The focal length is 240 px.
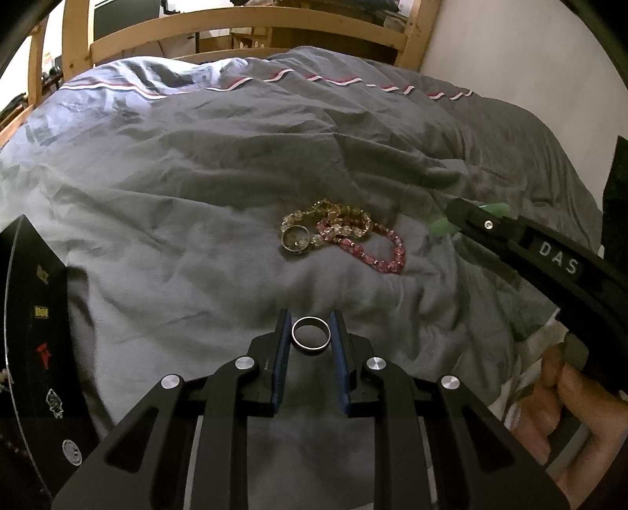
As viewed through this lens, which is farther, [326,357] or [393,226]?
[393,226]

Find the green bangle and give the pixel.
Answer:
(441, 227)

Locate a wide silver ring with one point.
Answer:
(296, 240)

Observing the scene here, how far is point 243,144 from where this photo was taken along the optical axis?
0.173m

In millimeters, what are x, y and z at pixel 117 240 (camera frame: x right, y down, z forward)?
(-140, -15, 133)

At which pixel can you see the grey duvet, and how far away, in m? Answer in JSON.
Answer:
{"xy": [176, 243], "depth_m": 0.144}

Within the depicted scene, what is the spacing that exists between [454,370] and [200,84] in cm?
51.1

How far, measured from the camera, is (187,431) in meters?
0.058

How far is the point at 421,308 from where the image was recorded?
152 mm

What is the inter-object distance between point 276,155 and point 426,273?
0.149 metres

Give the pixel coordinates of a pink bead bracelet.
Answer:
[376,251]

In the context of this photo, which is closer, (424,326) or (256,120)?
(424,326)

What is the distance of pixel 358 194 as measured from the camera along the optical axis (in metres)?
0.195

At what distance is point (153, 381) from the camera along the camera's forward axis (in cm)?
9.8

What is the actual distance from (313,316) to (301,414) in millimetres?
54

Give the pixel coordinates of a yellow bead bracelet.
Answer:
(334, 214)

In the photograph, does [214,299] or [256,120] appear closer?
[214,299]

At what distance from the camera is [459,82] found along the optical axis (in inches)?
21.47

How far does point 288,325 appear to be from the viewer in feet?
0.362

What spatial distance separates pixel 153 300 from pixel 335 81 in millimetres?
419

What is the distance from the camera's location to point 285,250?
15.9cm

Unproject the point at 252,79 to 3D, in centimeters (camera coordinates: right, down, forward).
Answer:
(-9.4, -28.9, 29.8)
